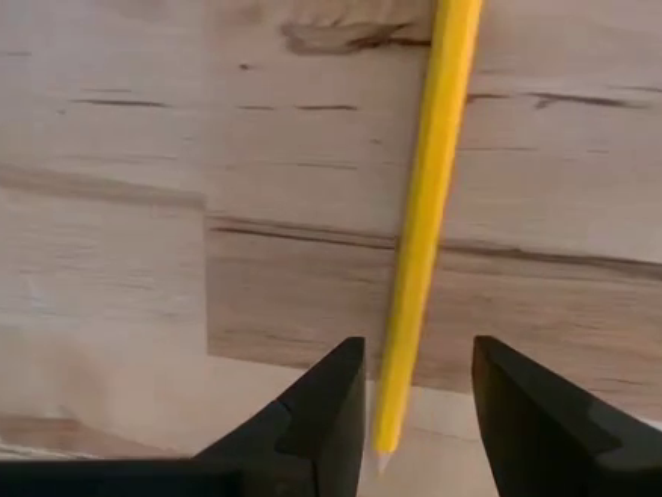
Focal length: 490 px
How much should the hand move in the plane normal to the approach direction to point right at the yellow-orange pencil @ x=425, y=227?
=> left: 0.001 m / up: 0.028 m
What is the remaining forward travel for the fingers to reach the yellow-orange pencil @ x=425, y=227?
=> 0.007 m
